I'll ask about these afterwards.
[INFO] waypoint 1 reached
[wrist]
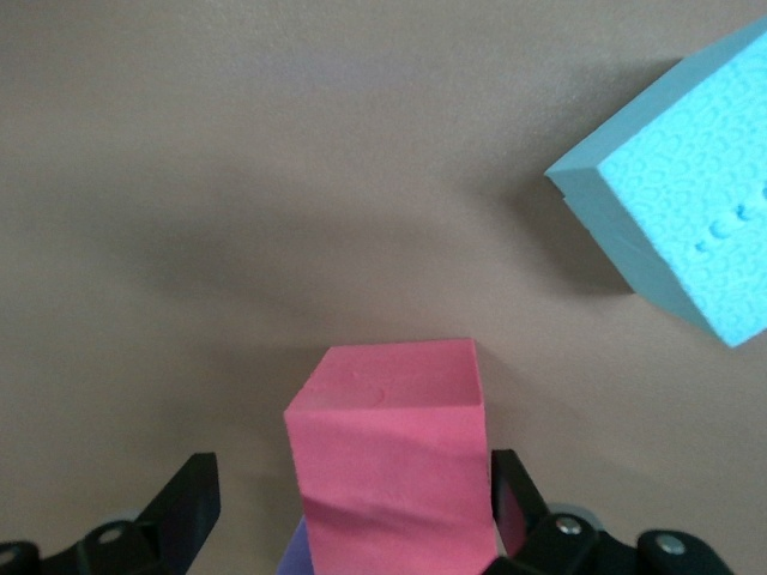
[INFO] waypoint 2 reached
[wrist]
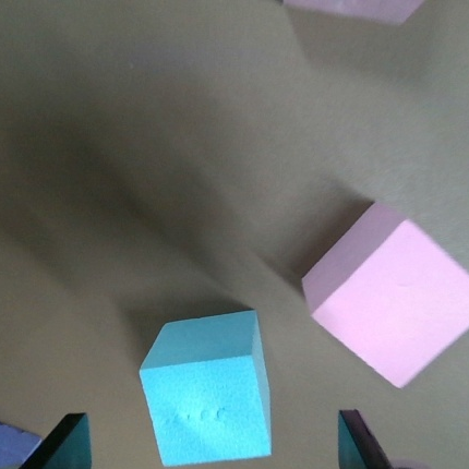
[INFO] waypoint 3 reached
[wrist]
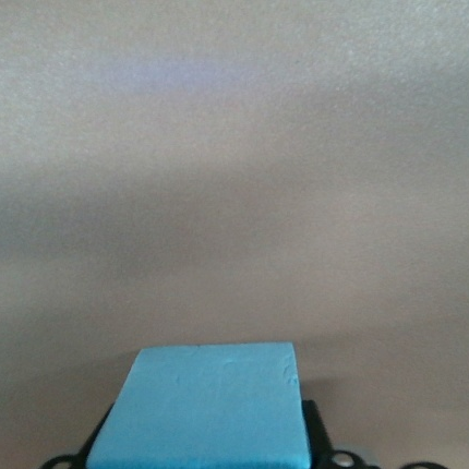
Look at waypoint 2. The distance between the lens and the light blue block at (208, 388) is 212 mm.
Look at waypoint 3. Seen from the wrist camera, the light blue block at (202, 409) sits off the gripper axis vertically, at 19 mm up.
